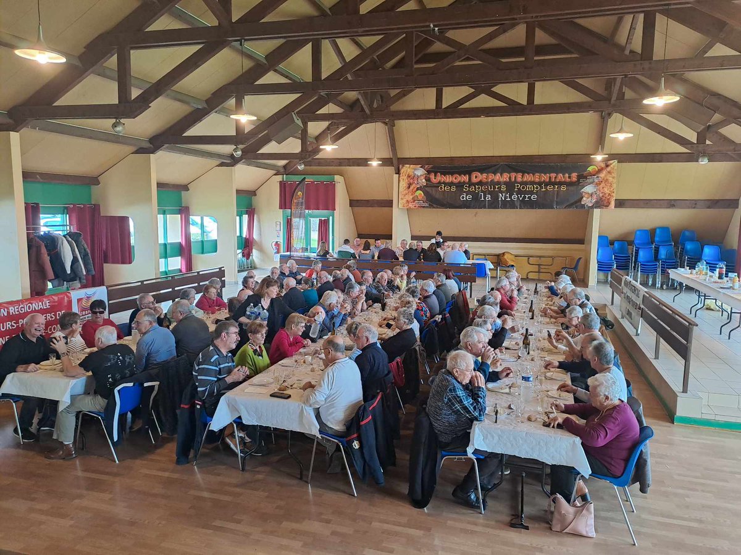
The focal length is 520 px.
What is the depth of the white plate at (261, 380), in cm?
452.5
